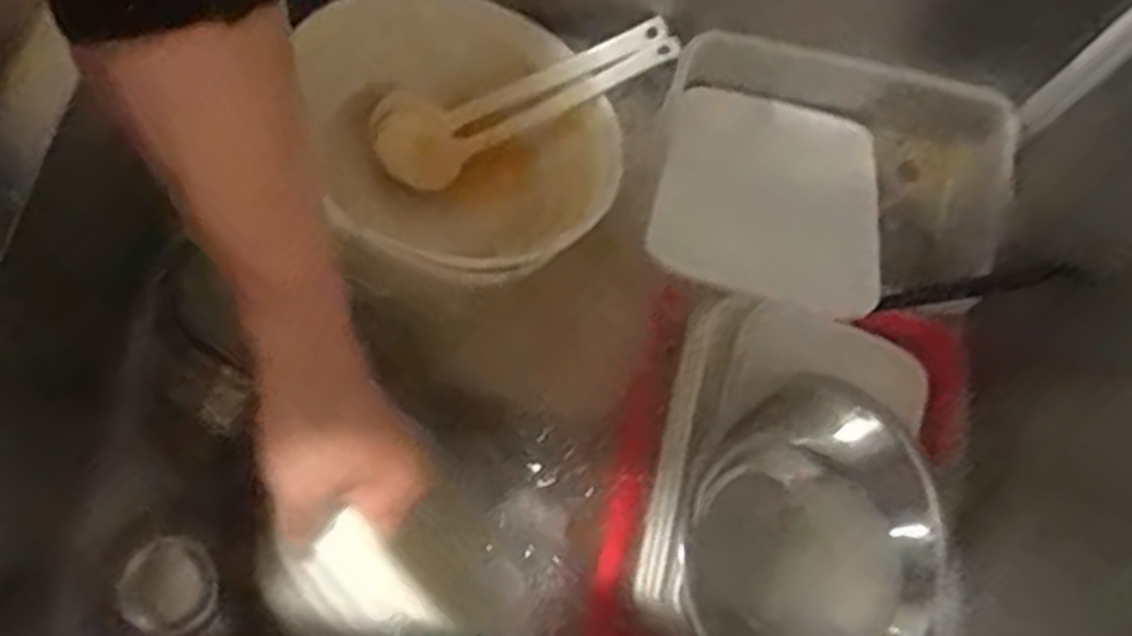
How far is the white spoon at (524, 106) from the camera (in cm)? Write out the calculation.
Opposite edges: (369, 144), (678, 57)
Physical span across the line of sight ≈ 21.9 cm
Apparent span = √((678 - 369)² + (144 - 57)²) = 321 px
Focal length ≈ 970 px
Distance = focal length · physical span / apparent span = 970 · 21.9 / 321 = 66.2 cm
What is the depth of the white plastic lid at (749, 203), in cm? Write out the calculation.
Opposite edges: (658, 176), (879, 226)
Physical span across the line of sight ≈ 14.4 cm
Apparent span = √((879 - 658)² + (226 - 176)²) = 227 px
Distance = focal length · physical span / apparent span = 970 · 14.4 / 227 = 61.5 cm
